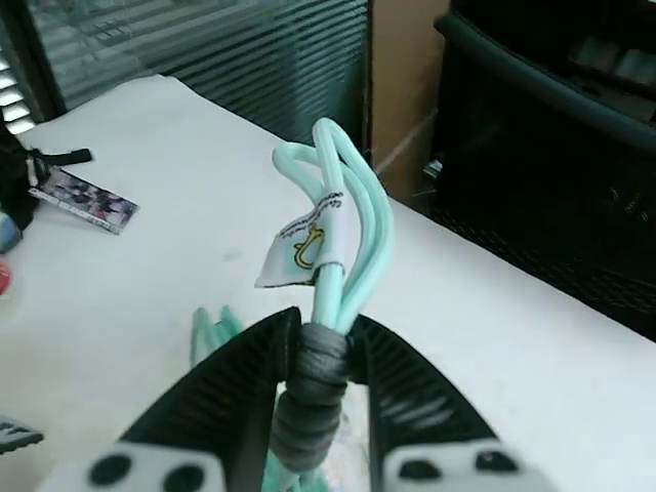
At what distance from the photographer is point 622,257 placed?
1.996ft

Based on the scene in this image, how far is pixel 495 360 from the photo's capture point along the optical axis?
0.492m

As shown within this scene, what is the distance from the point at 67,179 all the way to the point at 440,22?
47.8 centimetres

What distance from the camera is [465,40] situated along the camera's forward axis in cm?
54.0

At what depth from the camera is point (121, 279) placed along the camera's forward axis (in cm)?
50.9

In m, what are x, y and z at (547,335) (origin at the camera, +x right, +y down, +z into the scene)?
(0.236, 0.100, 0.520)

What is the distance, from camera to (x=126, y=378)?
1.428 feet

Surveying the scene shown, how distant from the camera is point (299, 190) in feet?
2.096

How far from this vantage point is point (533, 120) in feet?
1.791

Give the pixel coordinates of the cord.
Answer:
(380, 220)

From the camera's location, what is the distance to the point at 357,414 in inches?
16.95

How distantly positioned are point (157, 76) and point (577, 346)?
2.487 feet

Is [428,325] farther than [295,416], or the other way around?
[428,325]

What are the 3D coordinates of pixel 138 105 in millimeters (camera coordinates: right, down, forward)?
(-313, -223, 731)

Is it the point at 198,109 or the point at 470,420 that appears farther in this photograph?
the point at 198,109

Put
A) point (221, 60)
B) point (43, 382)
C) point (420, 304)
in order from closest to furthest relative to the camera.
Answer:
point (43, 382) → point (420, 304) → point (221, 60)

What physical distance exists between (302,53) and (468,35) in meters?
0.657

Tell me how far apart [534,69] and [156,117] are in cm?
53.6
